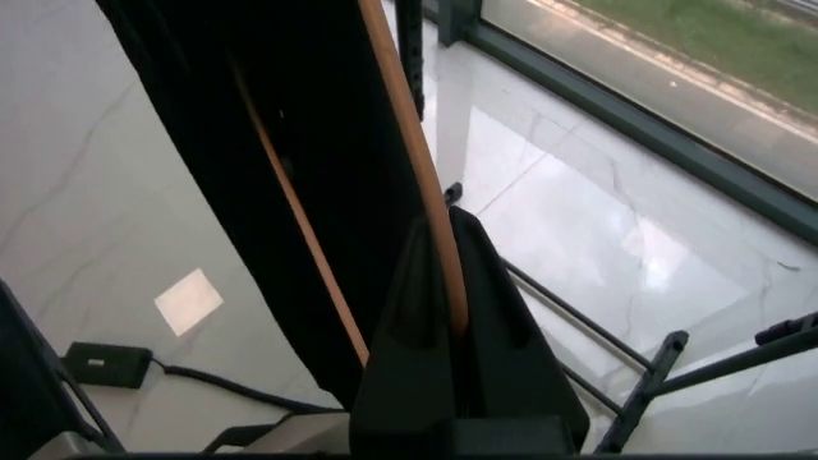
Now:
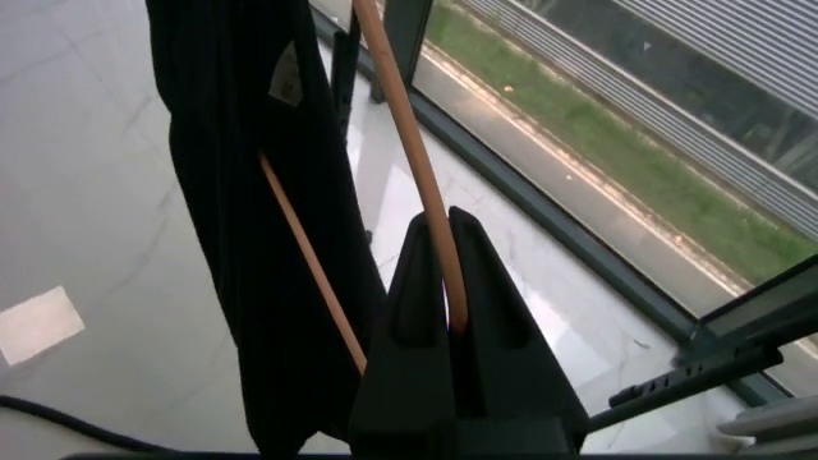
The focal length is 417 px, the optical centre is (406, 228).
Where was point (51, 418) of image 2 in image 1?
[215, 383]
